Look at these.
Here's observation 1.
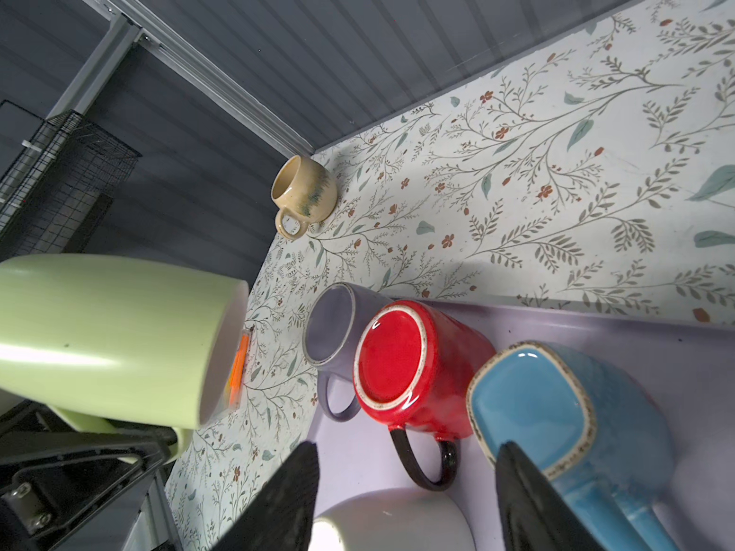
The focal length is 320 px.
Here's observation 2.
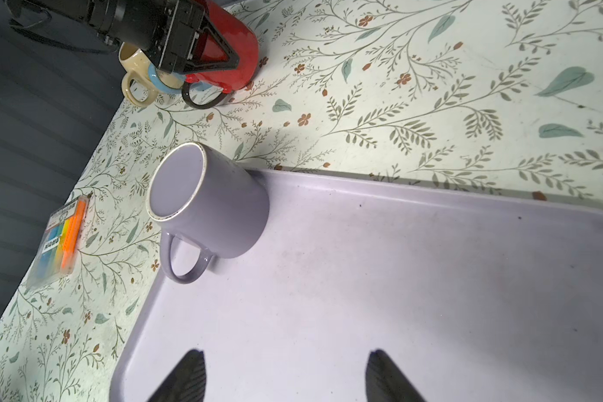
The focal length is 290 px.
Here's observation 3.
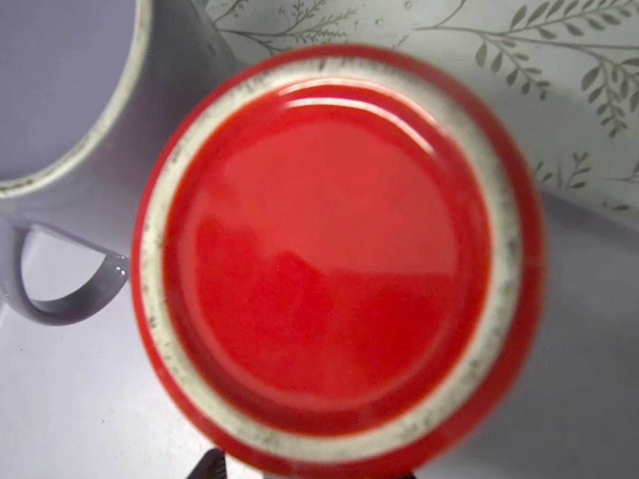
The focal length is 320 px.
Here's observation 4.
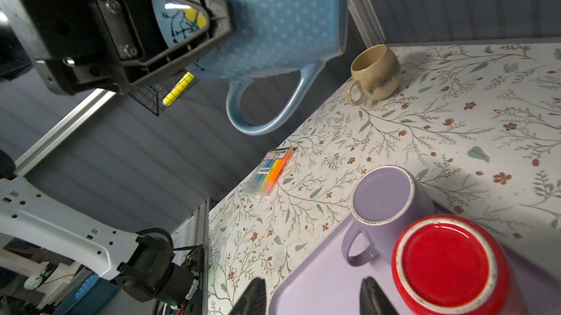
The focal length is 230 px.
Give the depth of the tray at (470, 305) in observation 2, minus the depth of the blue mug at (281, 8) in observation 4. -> 6.0 cm.
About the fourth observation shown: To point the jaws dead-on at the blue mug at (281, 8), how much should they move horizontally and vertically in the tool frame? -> Left: 1.5 cm, up: 9.8 cm.
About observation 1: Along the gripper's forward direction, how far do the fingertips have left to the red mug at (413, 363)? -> ~9.9 cm.
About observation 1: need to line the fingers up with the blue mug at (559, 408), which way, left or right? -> Right.
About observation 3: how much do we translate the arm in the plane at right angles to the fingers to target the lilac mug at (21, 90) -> Left: 6.7 cm, up: 9.1 cm.
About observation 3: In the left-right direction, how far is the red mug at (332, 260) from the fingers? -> Right: 0.7 cm.
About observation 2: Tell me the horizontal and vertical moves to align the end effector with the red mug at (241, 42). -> Left: 5.1 cm, up: 8.7 cm.
